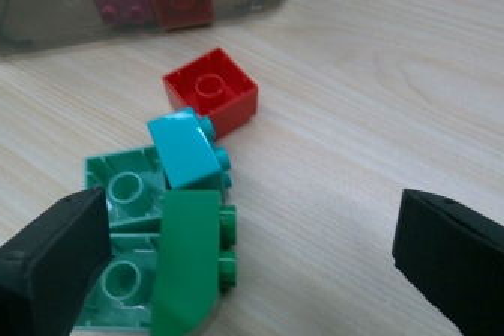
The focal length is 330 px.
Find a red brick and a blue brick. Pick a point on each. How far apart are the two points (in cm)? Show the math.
Red brick: pixel (213, 89), depth ≈ 15.2 cm
Blue brick: pixel (185, 153), depth ≈ 12.0 cm
Difference in the image plane ≈ 3.4 cm
Depth difference = 15.2 - 12.0 = 3.2 cm
Straight-line distance = √(difference in the image plane² + depth difference²) = √(3.4² + 3.2²) = 4.7 cm
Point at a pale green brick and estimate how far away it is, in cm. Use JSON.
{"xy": [122, 225], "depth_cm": 12.0}
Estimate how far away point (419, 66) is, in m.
0.172
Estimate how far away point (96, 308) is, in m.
0.116
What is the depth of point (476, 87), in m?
0.165
